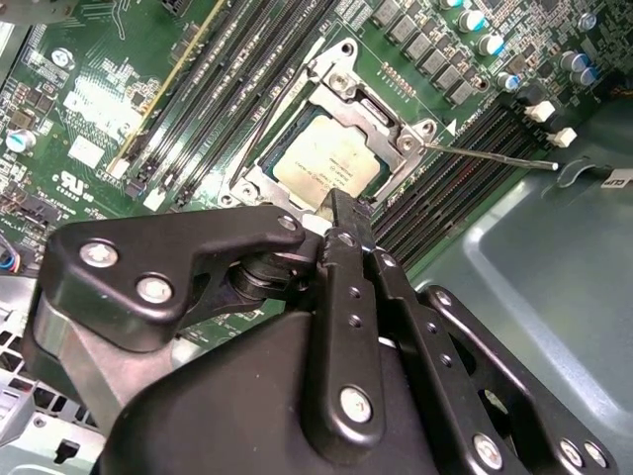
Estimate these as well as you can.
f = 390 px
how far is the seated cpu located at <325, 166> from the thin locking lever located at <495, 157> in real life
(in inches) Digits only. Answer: 3.1
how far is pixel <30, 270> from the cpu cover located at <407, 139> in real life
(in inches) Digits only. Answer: 8.3
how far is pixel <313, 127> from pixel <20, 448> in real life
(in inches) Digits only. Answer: 7.4
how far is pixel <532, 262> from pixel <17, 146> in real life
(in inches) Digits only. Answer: 9.7
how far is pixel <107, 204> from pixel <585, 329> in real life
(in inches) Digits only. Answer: 8.9
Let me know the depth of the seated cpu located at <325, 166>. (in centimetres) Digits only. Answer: 19.4
